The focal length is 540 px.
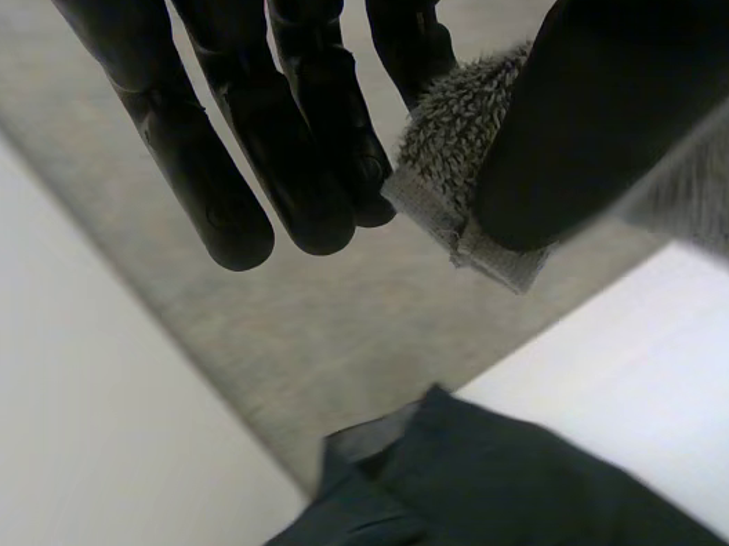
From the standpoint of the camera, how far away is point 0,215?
0.575 metres

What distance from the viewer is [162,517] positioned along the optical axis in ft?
1.635

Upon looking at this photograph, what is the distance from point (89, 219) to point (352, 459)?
429 mm

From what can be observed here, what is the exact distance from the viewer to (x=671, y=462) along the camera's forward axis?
40.7 centimetres

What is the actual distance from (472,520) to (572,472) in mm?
86

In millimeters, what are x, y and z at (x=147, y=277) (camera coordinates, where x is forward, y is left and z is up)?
(683, 270, -6)

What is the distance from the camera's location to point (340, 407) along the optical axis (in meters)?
0.718

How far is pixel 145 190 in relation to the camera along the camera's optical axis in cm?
66.0

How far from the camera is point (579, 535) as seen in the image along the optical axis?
1.179 ft

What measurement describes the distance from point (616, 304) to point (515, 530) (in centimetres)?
34.3

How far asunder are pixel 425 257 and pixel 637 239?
0.884ft

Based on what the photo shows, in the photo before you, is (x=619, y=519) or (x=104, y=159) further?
(x=104, y=159)

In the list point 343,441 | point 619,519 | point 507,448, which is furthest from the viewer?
point 343,441

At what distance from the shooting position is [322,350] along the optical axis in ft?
2.304

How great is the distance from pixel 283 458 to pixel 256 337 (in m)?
0.171

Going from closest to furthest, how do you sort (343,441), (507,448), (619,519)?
(619,519)
(507,448)
(343,441)

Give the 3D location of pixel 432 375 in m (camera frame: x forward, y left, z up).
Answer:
(0.708, -0.090, -0.134)

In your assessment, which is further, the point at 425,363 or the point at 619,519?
the point at 425,363

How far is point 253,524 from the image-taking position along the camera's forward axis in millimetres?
599

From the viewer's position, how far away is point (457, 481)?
1.632 ft

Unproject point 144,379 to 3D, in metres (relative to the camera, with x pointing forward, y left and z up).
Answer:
(0.607, 0.242, -0.118)

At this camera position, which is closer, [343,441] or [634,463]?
[634,463]

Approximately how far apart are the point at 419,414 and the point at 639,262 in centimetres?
33.9
